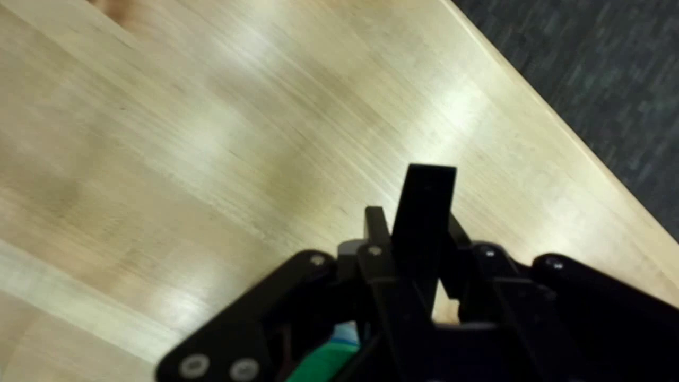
Along the viewing direction, how far away is the spot at pixel (x=392, y=218), in cm? Format: JSON
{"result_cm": 25.5}

How far is the spot at pixel (x=300, y=357) away from the spot at pixel (x=392, y=218), in cm? Format: JSON
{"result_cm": 15.4}

the camera and the spot at pixel (x=300, y=357) more than 20 cm apart? Format: JSON
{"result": false}

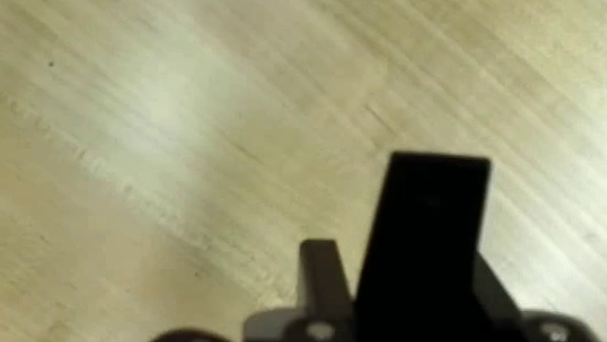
Along the viewing direction, how far away is the spot at pixel (x=357, y=111), in cm? Format: JSON
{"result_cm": 24.3}

How far is the spot at pixel (x=577, y=66) away from the spot at pixel (x=164, y=319), in cm? Format: JSON
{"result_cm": 14.6}

the camera and the spot at pixel (x=164, y=319) more than 13 cm apart? Format: JSON
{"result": true}

